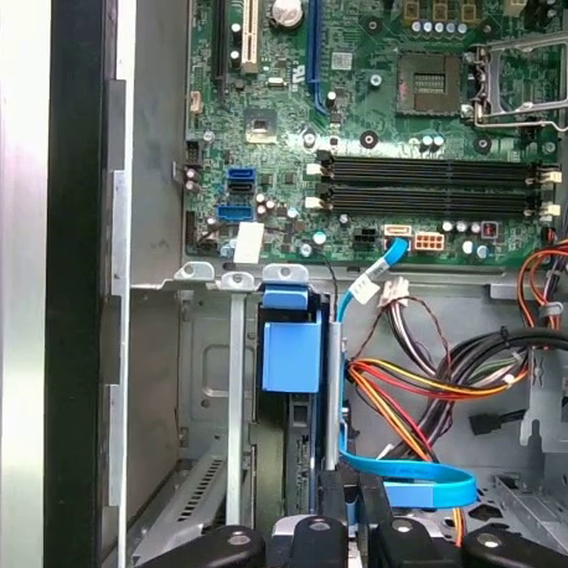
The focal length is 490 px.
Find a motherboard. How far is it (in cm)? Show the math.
Location: (337, 130)
Opposite edges: (186, 133), (557, 133)
Span in the image = 557 - 186 = 371 px
Physical span ≈ 24.2 cm
Depth = focal length * physical span / span in the image = 490 * 24.2 / 371 = 32.0 cm
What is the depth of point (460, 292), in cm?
33.1
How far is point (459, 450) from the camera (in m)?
0.340
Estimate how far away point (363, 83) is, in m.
0.319
